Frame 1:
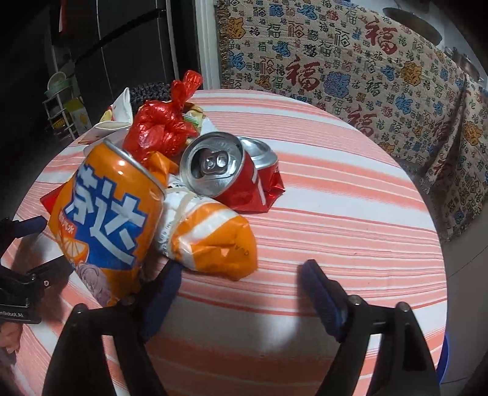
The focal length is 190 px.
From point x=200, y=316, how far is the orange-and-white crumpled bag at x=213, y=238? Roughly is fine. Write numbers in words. five centimetres
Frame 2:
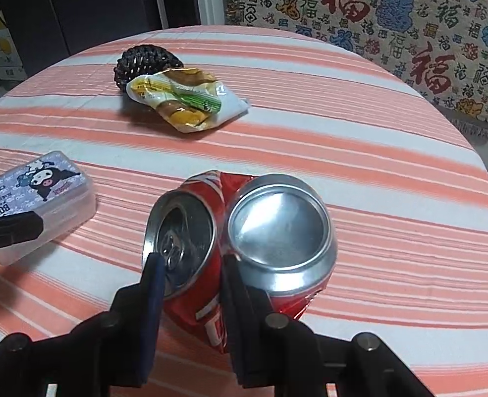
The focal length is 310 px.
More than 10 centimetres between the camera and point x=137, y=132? yes
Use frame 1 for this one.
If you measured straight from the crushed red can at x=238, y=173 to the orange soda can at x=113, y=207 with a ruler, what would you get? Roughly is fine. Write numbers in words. eight centimetres
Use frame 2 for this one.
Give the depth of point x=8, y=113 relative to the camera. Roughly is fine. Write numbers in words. thirty-one centimetres
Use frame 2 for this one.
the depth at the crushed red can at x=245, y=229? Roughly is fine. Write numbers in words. twelve centimetres
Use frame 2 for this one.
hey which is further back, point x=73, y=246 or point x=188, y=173 point x=188, y=173
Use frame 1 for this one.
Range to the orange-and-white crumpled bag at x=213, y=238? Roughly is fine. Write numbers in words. ten centimetres
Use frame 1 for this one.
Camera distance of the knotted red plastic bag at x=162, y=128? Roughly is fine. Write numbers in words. twelve centimetres
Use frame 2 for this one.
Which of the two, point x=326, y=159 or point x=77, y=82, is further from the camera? point x=77, y=82
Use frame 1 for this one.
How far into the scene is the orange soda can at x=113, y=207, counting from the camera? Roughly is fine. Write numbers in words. seven centimetres
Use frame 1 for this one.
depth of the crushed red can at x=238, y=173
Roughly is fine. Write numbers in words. twelve centimetres
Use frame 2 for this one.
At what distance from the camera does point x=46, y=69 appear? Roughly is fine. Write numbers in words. thirty-eight centimetres
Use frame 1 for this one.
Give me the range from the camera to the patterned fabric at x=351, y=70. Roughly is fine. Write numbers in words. forty centimetres
